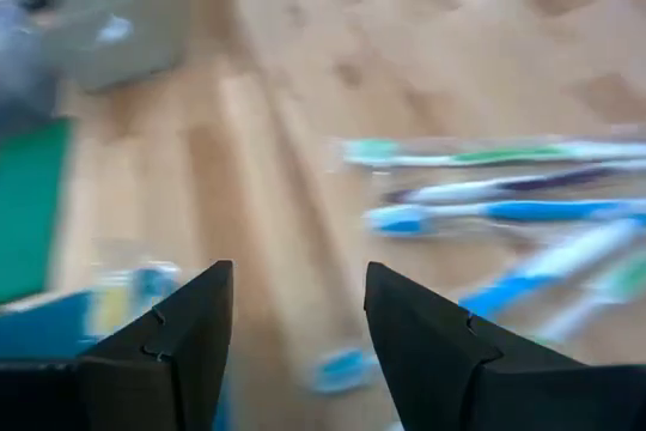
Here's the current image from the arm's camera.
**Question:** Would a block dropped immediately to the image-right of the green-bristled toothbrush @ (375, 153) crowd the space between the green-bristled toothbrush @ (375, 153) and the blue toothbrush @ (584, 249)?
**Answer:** yes

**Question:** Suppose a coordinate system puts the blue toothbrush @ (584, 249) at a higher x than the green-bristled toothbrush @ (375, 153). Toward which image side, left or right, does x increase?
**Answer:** right

